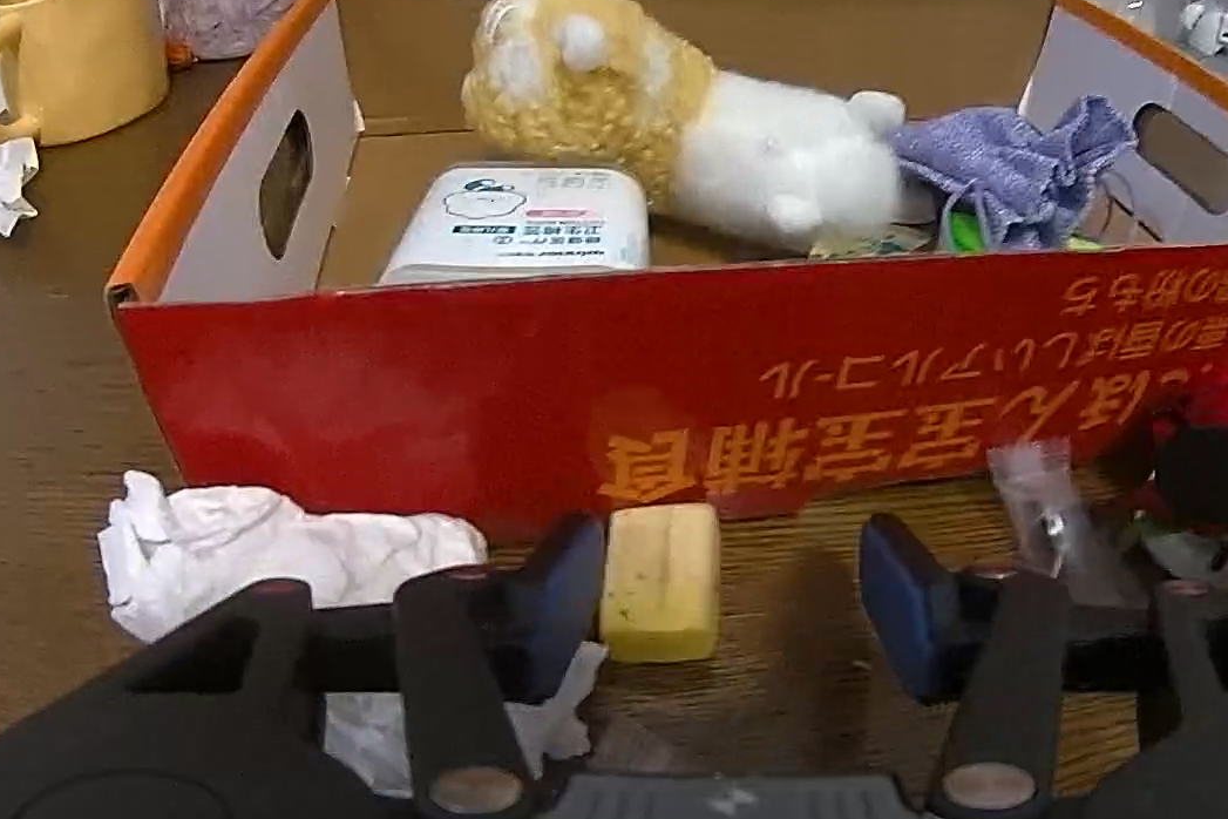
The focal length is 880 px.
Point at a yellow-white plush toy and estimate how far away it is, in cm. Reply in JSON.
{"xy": [574, 74], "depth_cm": 21.2}
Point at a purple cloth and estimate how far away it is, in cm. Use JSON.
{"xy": [1030, 180], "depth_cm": 25.0}
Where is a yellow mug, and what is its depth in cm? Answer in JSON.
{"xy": [72, 42], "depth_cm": 30.7}
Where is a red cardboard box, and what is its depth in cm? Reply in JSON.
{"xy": [750, 386], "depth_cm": 16.4}
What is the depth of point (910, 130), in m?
0.30
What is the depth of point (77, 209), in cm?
28.4
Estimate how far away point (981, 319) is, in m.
0.17
